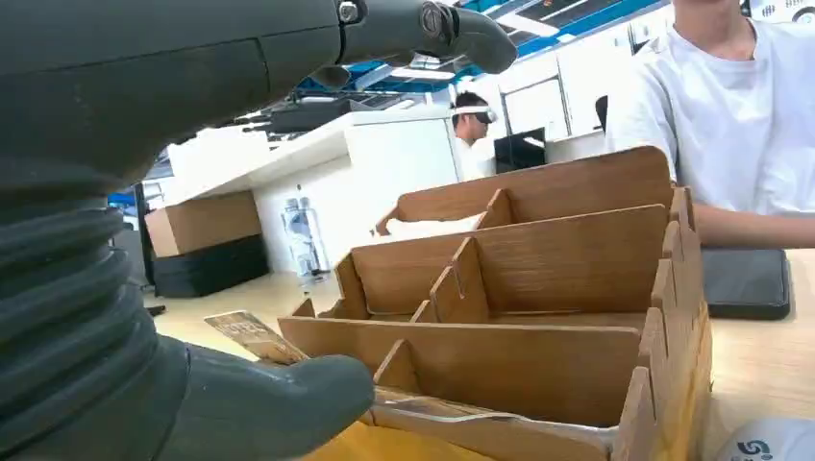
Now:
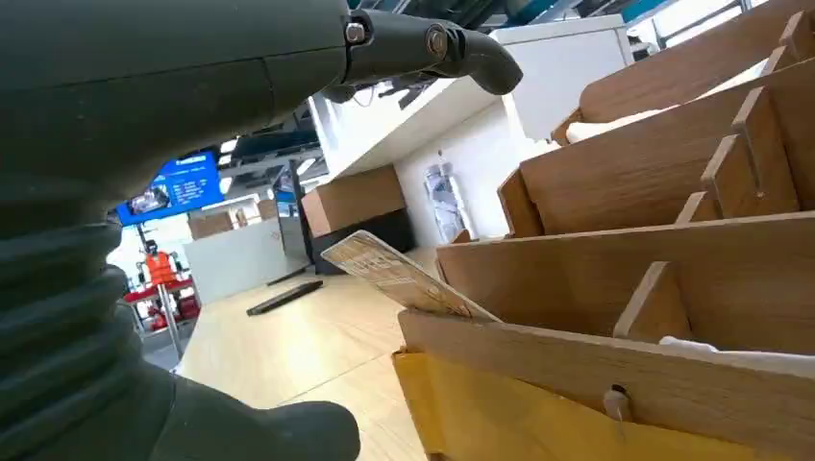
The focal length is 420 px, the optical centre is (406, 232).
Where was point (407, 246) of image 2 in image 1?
[261, 269]
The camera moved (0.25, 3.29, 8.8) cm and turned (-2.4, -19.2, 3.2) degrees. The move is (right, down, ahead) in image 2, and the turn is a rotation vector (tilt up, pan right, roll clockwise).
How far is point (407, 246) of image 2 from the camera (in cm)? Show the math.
Match in image 1: (261, 269)
Lens distortion: small
With the camera's turn undone = (261, 269) rotated by (2.4, 19.2, -3.2) degrees = (409, 253)
Shift in y = 253 - 246 = 7 px, too small to triangulate
Depth: about 116.8 cm
